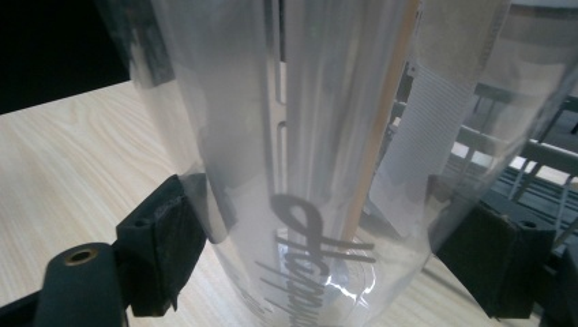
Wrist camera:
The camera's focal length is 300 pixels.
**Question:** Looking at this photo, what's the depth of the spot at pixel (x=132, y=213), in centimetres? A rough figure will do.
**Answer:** Close to 7 cm.

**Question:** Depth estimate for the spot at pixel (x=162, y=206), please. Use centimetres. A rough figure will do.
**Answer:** 7 cm from the camera.

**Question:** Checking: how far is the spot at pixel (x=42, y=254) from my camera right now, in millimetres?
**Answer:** Looks like 207 mm.

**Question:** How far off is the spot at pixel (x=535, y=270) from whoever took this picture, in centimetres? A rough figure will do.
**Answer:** Around 7 cm.

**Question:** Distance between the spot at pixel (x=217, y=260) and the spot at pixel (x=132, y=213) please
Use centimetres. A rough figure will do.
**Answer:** About 15 cm, straight-line.

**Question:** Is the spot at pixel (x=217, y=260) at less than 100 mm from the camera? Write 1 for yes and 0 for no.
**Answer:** 0

